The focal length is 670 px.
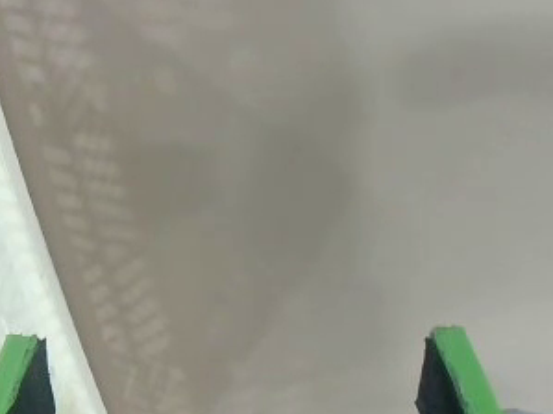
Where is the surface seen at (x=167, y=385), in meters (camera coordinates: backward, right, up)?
(-0.343, -0.056, -0.095)

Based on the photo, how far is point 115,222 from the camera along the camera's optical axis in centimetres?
30.2

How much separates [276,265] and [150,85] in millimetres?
102

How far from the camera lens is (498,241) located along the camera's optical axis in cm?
31.5

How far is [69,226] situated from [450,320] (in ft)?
0.64

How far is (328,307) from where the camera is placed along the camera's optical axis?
0.33 m

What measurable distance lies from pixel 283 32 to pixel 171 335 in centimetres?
15.9

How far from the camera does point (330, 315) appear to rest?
0.33 metres

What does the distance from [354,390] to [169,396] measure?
98mm

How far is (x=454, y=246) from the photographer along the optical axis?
31.5 centimetres

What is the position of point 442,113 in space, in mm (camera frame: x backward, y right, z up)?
(-287, 73, 40)

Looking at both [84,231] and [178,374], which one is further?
[178,374]

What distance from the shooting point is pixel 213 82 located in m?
0.28

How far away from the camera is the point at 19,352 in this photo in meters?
0.12

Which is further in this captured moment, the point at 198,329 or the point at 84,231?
the point at 198,329

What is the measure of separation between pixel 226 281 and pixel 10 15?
0.16 metres

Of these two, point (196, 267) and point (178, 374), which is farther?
point (178, 374)

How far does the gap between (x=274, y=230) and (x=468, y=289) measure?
10.4 cm

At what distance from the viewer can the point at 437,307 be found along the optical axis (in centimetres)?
32.9

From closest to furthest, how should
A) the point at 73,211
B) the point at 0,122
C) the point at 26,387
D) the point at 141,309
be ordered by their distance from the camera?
1. the point at 26,387
2. the point at 0,122
3. the point at 73,211
4. the point at 141,309

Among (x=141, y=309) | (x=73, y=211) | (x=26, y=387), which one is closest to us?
(x=26, y=387)

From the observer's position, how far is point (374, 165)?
296mm

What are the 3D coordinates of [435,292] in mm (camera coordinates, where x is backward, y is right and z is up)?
(-326, 79, -43)
